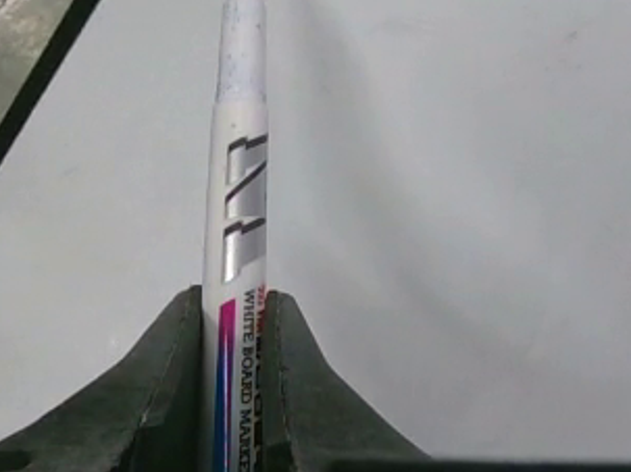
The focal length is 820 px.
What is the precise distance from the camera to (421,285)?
8.24 inches

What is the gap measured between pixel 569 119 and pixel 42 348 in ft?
0.54

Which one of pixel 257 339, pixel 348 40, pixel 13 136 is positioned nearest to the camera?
pixel 257 339

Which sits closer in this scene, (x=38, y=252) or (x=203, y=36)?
(x=203, y=36)

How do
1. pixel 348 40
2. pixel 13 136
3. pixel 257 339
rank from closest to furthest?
pixel 257 339
pixel 348 40
pixel 13 136

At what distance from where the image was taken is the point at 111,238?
0.735ft

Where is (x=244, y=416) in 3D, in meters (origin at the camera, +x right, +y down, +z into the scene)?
(-0.010, 0.026, 0.117)

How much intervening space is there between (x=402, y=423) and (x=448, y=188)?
0.07m

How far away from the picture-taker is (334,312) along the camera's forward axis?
21.9 centimetres

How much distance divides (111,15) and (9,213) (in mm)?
69

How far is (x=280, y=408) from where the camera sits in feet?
0.30

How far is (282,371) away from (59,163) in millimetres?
135

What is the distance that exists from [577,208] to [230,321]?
10.2 centimetres

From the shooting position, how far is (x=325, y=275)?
21.4 cm

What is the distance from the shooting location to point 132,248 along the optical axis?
22.4cm

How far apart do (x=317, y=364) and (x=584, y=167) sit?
104mm

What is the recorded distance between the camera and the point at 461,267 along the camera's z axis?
20.5 centimetres

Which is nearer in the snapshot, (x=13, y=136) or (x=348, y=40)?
(x=348, y=40)

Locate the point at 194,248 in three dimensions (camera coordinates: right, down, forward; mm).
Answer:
(-33, 3, 219)

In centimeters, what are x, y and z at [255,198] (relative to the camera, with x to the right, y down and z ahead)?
(-1.0, -0.6, 13.3)

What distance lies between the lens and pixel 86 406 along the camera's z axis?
9.2 centimetres

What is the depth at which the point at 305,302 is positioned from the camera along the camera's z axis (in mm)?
219
